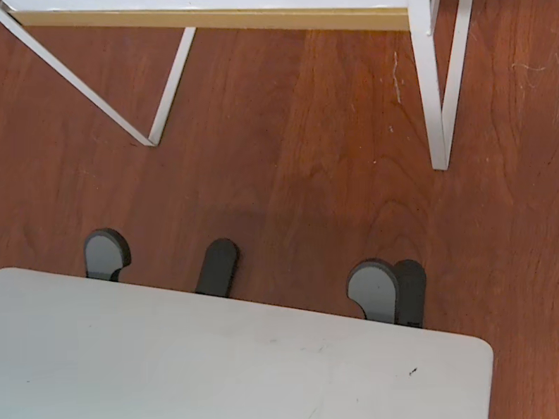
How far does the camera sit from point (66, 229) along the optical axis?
1.758 ft

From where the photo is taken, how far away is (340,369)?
21.8 cm

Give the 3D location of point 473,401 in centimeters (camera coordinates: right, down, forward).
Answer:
(8.2, 7.7, 18.5)

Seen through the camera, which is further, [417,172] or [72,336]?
[417,172]

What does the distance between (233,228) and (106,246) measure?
0.145m

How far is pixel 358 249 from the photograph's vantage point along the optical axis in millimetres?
396

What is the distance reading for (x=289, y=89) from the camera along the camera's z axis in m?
0.494

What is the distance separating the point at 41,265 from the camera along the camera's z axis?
53.0cm

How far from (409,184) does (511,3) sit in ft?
0.634

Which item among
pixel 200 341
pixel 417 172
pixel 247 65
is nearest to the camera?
pixel 200 341

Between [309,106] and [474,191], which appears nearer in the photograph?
[474,191]

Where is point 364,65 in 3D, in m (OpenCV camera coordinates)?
(0.085, -0.130, 0.468)

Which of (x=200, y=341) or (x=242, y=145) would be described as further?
(x=242, y=145)

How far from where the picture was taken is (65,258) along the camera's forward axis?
521 millimetres

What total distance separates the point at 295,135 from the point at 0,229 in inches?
12.71

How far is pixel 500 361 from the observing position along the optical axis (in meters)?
0.313

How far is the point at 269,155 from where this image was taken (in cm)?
47.3

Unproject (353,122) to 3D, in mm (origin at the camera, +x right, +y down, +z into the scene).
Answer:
(71, -75, 448)

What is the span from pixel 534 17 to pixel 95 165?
1.493ft

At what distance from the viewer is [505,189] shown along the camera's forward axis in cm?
36.0

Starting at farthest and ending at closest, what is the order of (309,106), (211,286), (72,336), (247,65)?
(247,65) > (309,106) > (211,286) > (72,336)

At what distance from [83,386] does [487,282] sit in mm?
266

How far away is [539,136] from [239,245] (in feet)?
0.908
